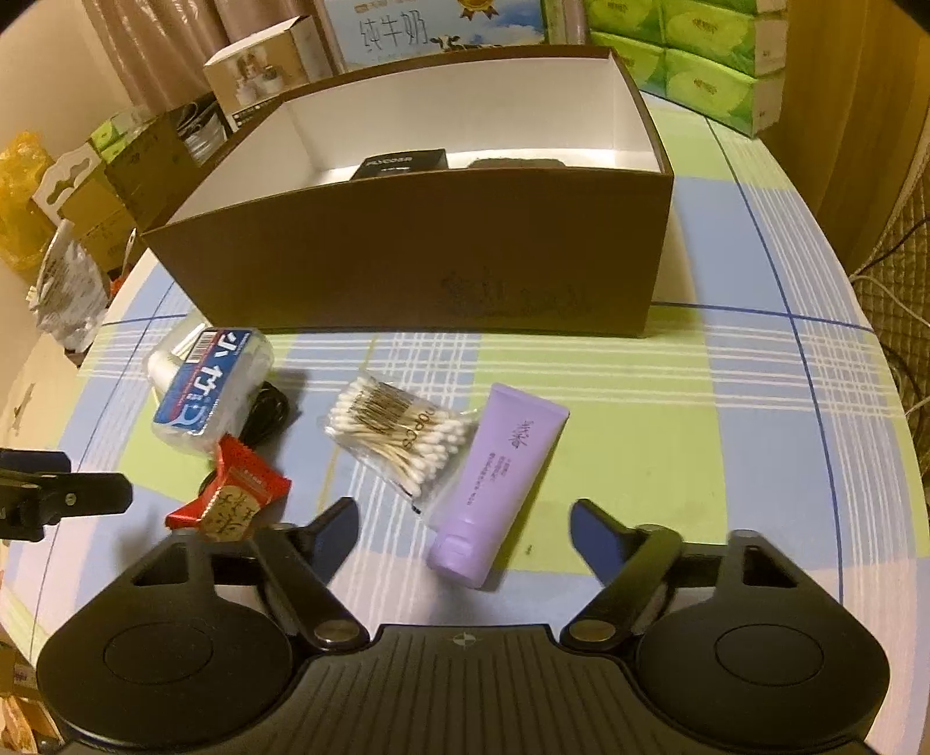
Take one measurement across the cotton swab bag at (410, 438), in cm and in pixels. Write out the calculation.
Real size: about 7.5 cm
Edge pixels: (343, 389), (450, 467)
Apparent size = sqrt((450 - 343)^2 + (467 - 389)^2) = 132 px
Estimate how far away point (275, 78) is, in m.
0.406
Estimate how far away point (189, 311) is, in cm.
36.4
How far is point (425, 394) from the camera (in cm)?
26.5
